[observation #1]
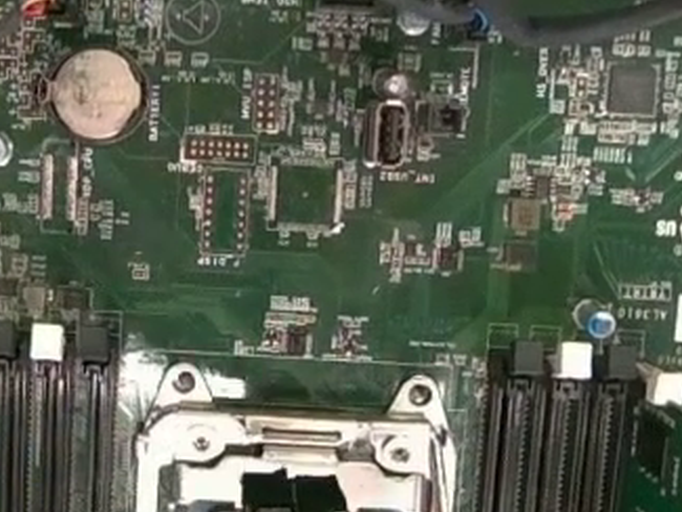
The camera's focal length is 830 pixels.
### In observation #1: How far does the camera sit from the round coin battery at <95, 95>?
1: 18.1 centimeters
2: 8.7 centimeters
1

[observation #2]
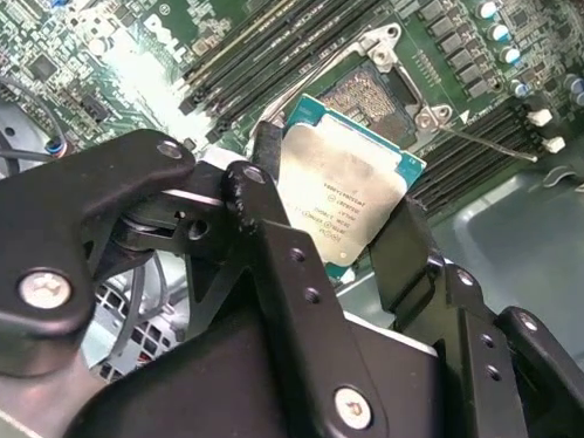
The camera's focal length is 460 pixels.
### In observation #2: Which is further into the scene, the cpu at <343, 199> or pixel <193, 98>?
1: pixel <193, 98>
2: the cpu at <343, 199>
1

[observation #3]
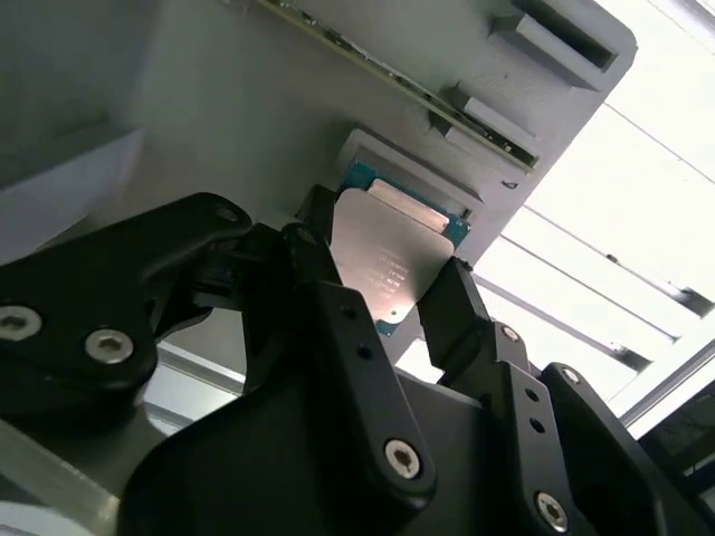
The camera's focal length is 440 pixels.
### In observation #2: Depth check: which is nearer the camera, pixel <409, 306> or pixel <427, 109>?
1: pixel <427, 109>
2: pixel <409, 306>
2

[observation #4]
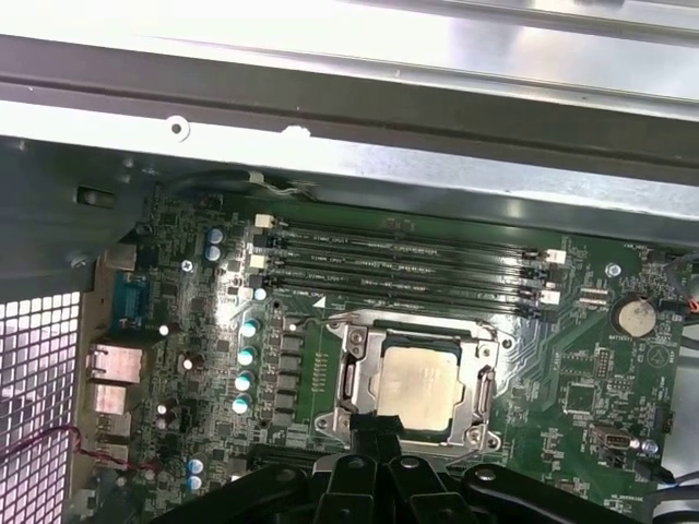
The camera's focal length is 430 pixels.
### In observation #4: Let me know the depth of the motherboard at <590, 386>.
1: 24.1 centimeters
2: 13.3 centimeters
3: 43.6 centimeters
1

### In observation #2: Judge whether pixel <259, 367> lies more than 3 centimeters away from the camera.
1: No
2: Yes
2

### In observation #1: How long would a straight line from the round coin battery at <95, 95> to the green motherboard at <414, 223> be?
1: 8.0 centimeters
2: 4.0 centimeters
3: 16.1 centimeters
1

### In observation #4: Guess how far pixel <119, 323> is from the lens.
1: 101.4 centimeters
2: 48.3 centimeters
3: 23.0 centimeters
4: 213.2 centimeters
3

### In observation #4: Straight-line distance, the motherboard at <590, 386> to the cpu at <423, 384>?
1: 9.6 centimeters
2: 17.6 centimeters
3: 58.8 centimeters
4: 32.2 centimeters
1

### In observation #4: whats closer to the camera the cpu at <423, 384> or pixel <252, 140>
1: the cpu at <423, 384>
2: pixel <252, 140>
2

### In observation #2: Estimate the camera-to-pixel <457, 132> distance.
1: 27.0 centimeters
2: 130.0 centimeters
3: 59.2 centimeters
1

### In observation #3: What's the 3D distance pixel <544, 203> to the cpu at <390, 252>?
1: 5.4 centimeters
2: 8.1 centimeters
2

